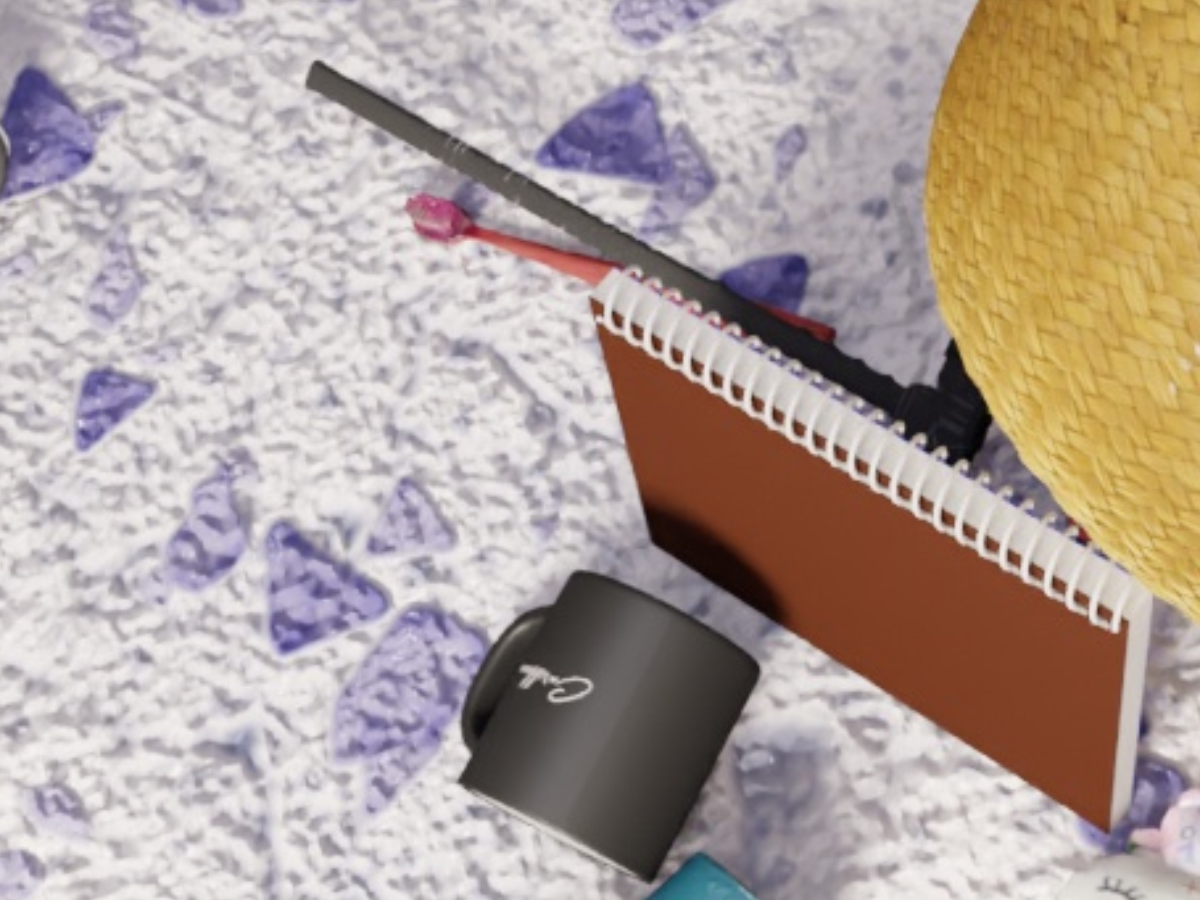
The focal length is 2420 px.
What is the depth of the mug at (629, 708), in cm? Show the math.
Endpoints: (659, 598), (541, 826)
Real size ~ 9.3 cm
Apparent size = sqrt((659 - 541)**2 + (826 - 598)**2) = 257 px
Depth = focal length * real size / apparent size = 2420 * 9.3 / 257 = 87.6 cm
